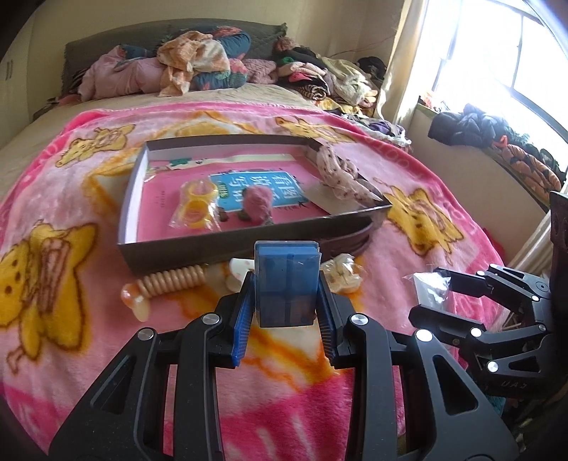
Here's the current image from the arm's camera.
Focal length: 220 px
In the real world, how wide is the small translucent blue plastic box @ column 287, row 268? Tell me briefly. Looks like 0.029 m.
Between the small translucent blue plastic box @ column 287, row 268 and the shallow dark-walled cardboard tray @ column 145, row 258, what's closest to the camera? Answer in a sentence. The small translucent blue plastic box sits closer.
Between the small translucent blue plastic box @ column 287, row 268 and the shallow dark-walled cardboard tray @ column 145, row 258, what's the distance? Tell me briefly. Close to 0.122 m.
